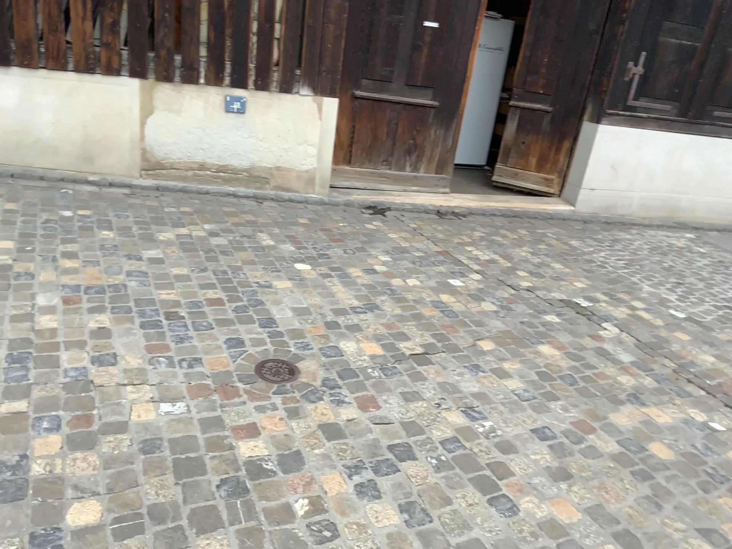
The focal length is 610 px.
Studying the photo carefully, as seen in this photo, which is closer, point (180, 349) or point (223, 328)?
point (180, 349)

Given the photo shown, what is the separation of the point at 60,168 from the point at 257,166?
1411 mm

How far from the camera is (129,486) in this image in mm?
1827

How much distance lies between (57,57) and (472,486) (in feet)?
12.4

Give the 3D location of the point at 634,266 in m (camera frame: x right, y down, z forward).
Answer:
(2.13, -0.07, 4.70)

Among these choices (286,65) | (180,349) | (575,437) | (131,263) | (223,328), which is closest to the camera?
(575,437)

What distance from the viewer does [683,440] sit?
2.45 meters

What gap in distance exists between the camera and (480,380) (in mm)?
2691

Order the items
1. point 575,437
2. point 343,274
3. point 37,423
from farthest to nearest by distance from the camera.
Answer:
point 343,274 > point 575,437 > point 37,423

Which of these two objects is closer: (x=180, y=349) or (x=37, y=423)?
(x=37, y=423)

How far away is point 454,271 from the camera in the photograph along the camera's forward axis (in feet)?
12.9

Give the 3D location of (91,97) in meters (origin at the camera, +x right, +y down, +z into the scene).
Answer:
(-1.87, -1.24, 4.23)

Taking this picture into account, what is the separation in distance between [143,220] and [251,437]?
221cm

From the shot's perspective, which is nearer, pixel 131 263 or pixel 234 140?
pixel 131 263

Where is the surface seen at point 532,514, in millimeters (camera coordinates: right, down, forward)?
(554, 773, 1956)

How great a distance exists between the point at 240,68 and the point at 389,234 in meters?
1.64

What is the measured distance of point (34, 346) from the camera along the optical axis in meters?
2.40

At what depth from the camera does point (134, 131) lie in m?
4.40

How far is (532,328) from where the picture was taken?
328 cm

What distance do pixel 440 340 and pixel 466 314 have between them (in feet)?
1.29

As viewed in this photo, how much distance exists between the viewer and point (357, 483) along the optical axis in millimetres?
1983

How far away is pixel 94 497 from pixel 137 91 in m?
3.30

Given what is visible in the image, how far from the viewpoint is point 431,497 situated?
197 centimetres
